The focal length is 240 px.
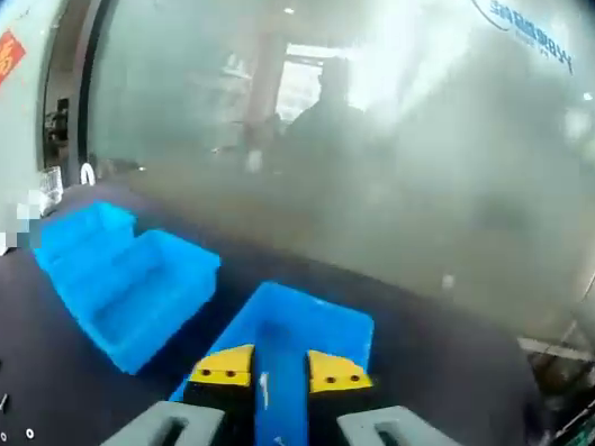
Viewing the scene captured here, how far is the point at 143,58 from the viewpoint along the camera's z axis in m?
0.37

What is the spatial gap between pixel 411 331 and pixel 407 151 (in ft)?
0.83

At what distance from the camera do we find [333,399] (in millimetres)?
63

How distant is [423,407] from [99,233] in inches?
21.01

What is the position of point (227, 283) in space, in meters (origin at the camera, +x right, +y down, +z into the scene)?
(-0.092, 0.080, 0.298)

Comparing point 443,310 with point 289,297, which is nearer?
point 289,297

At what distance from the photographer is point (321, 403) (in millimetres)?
61

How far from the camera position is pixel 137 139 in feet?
1.50

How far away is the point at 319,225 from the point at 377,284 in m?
0.14

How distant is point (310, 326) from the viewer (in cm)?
22.4

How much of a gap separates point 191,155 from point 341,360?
45.0cm

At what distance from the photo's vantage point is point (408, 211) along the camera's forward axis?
0.34 m

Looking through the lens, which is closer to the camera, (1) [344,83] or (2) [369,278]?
(1) [344,83]

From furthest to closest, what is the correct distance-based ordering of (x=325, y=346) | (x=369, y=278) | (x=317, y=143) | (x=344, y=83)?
(x=369, y=278) > (x=317, y=143) > (x=344, y=83) > (x=325, y=346)

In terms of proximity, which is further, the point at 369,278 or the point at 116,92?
the point at 116,92

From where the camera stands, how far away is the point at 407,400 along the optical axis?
0.18 m

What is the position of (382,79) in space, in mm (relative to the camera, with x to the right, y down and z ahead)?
(123, -205, 278)

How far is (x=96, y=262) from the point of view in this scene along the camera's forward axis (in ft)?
0.77

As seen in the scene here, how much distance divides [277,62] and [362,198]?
255 mm

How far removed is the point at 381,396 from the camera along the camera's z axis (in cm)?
6.3

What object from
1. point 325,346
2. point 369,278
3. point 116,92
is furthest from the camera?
point 116,92

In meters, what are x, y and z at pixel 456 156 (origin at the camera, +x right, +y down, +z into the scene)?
(0.232, -0.100, 0.283)

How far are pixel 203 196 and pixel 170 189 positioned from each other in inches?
3.94
